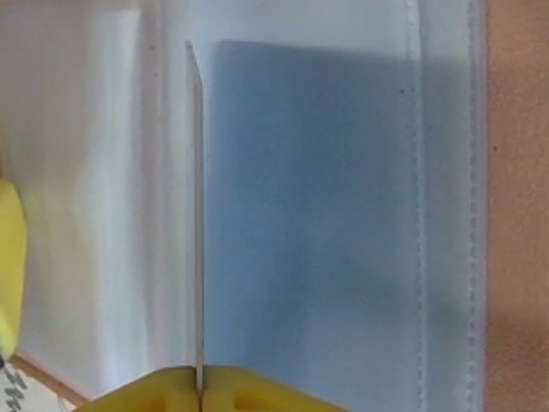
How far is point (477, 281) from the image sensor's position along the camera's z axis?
111 mm

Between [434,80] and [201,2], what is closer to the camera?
[434,80]

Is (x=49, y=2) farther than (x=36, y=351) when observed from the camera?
No

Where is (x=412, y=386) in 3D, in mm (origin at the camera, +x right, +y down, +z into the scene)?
(21, 28, 121)

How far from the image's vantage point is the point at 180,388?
0.277ft

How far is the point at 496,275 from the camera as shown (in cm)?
10.9

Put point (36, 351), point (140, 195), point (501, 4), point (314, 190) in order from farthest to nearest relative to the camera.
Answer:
1. point (36, 351)
2. point (140, 195)
3. point (314, 190)
4. point (501, 4)

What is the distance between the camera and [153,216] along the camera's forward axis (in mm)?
158

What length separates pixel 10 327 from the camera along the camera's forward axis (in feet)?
0.536

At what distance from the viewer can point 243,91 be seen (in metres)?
0.135

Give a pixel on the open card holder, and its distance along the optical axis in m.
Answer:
(538,244), 0.105 m

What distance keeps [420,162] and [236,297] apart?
0.049 meters

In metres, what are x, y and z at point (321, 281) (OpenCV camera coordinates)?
(0.008, 0.013, 0.129)

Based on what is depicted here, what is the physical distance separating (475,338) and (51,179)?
0.365 ft

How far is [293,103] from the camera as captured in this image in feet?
0.417

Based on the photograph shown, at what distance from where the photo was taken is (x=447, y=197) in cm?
11.2

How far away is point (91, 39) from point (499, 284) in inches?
4.04

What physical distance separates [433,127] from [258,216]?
0.130 feet
